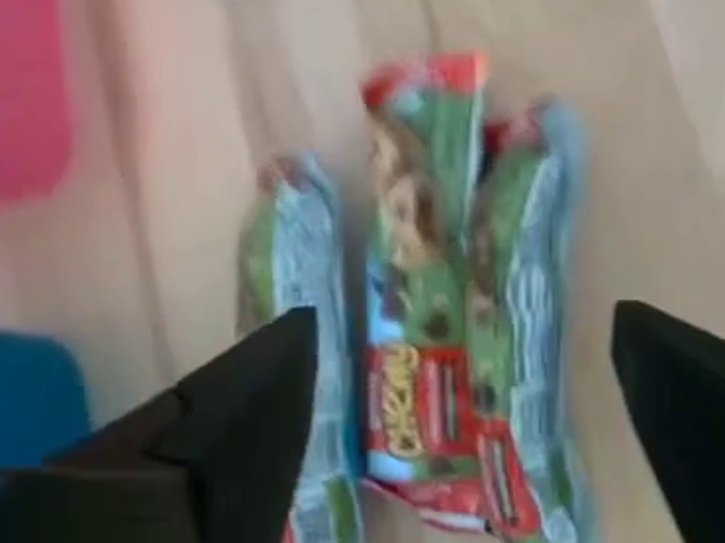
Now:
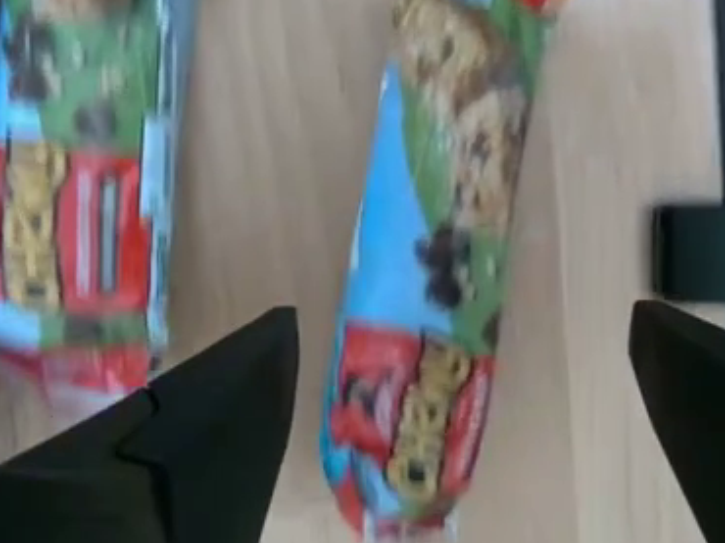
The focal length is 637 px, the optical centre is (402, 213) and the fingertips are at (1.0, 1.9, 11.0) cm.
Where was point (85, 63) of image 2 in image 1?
[425, 289]
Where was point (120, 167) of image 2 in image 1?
[453, 354]
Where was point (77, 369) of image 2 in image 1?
[435, 499]
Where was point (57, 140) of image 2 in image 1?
[412, 341]
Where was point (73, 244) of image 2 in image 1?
[427, 409]
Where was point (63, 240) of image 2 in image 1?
[421, 406]
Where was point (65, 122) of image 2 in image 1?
[416, 328]
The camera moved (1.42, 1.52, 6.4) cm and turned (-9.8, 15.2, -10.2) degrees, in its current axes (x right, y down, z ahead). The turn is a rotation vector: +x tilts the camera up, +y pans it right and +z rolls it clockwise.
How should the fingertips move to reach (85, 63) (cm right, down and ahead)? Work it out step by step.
In image 1: (425, 289)
Lens distortion: small
Corrected for the turn = (425, 289) rotated by (9.8, -15.2, 10.2) degrees = (250, 168)
Shift in x = 250 - 85 = 165 px
Pixels from centre = 250 - 402 = -152 px
Depth = (focal length · move right - pixels from centre · move ahead) / shift = (637 · 1.42 - (-152) · 6.4) / 165 = (904.54 - (-972.8)) / 165 = 1877.34 / 165 = 11.4 cm
Right of the camera = (x - centre x) · depth / focal length = (85 - 402) · 11.4 / 637 = -5.7 cm
Down from the camera = (y - centre y) · depth / focal length = (63 - 213) · 11.4 / 637 = -2.7 cm
Offset = (right, down, depth) - fingertips = (-5.7, -2.7, 11.4) - (1.0, 1.9, 11.0) = (-6.7, -4.6, 0.4) cm
Between the fingers? no
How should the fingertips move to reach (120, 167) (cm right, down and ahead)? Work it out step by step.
In image 1: (453, 354)
Lens distortion: small
Corrected for the turn = (453, 354) rotated by (9.8, -15.2, 10.2) degrees = (268, 236)
Shift in x = 268 - 120 = 148 px
Pixels from centre = 268 - 402 = -134 px
Depth = (focal length · move right - pixels from centre · move ahead) / shift = (637 · 1.42 - (-134) · 6.4) / 148 = (904.54 - (-857.6)) / 148 = 1762.14 / 148 = 11.9 cm
Right of the camera = (x - centre x) · depth / focal length = (120 - 402) · 11.9 / 637 = -5.3 cm
Down from the camera = (y - centre y) · depth / focal length = (167 - 213) · 11.9 / 637 = -0.9 cm
Offset = (right, down, depth) - fingertips = (-5.3, -0.9, 11.9) - (1.0, 1.9, 11.0) = (-6.3, -2.8, 0.9) cm
Between the fingers? no
